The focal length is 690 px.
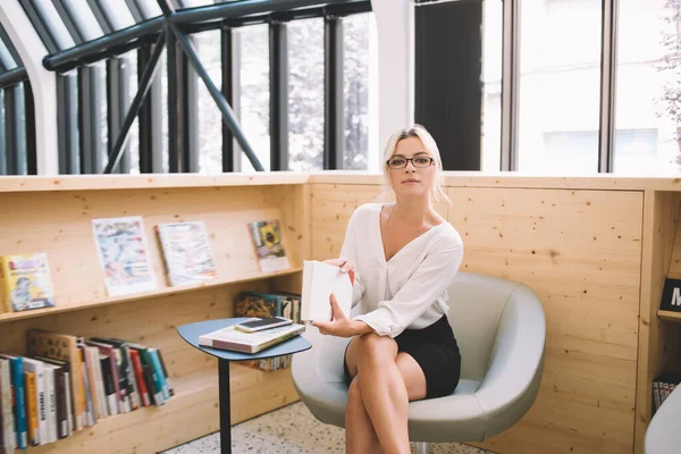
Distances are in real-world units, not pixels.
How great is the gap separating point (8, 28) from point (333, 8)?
4823mm

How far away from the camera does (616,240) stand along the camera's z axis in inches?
113

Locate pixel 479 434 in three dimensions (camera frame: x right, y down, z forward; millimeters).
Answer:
(461, 686, 2289)

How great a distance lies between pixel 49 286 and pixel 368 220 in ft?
4.72

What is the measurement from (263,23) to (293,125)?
3.34 ft

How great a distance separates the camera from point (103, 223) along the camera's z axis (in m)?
3.36

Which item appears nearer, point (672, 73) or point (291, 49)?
point (672, 73)

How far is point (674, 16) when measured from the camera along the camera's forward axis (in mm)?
4445

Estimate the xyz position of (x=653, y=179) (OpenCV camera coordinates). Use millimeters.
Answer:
(1235, -186, 2729)

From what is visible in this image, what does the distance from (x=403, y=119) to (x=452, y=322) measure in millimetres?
2915

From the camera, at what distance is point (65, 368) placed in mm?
3008

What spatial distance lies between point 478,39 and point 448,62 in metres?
0.29

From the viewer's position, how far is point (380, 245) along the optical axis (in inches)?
109

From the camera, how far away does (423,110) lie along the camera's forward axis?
18.4 ft

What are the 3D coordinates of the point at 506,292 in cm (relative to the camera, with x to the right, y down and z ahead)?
(71, 28, 297)

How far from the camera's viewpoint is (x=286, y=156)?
6707 mm

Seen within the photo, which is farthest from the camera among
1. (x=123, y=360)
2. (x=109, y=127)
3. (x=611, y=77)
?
(x=109, y=127)

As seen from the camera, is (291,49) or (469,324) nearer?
(469,324)

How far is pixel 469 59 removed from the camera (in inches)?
212

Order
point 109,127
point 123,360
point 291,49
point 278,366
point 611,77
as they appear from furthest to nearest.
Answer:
1. point 109,127
2. point 291,49
3. point 611,77
4. point 278,366
5. point 123,360

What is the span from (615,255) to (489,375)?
0.80 m

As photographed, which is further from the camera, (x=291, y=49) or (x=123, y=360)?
(x=291, y=49)

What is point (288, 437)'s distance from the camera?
3543 mm
